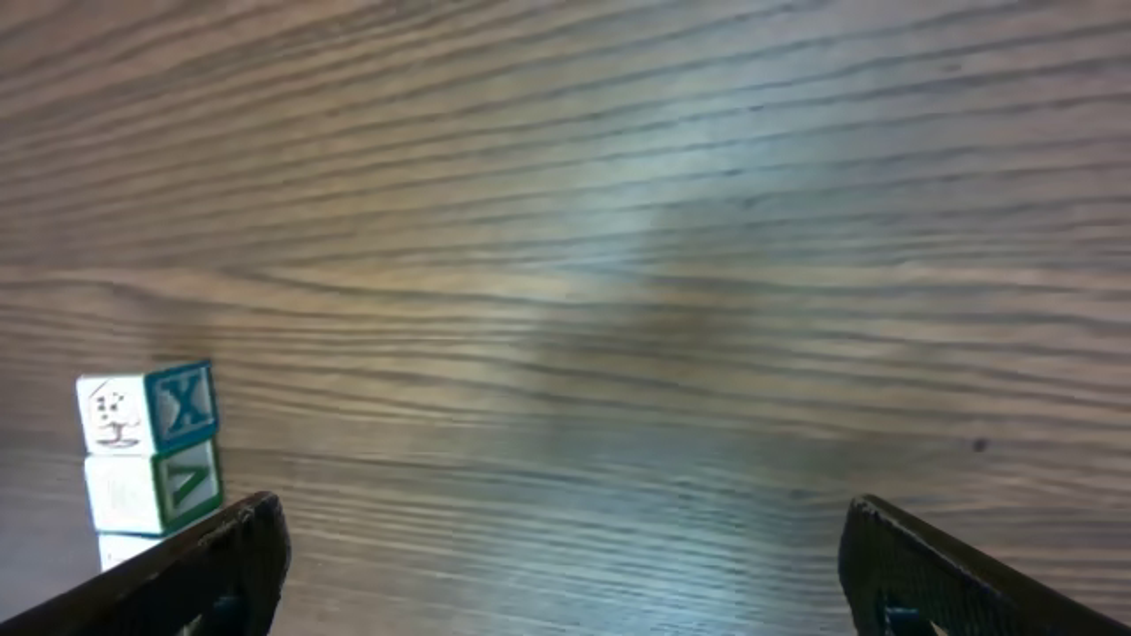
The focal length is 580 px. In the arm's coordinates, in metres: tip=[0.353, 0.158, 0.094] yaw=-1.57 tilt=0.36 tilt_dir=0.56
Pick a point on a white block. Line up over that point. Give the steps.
White block: pixel (159, 492)
Going straight down, the gripper lands at: (621, 382)
Gap right in the picture ≈ -0.164 m
Gap up in the picture ≈ -0.044 m
Picture right, in the arm's axes = (cos(yaw), sin(yaw)) = (cos(-1.57), sin(-1.57)) = (0.001, -1.000)
Picture up, in the arm's axes = (-sin(yaw), cos(yaw)) = (1.000, 0.001)
Move = gap right × picture right + gap up × picture up = -0.164 × (0.001, -1.000) + (-0.044) × (1.000, 0.001) = (-0.044, 0.164) m
Target = tip + move = (0.353, 0.158) + (-0.044, 0.164) = (0.309, 0.322) m
Length of the move = √((-0.044)² + 0.164²) = 0.170 m
Lined up before moving (within 0.02 m)? 0.170 ≥ 0.02, so no
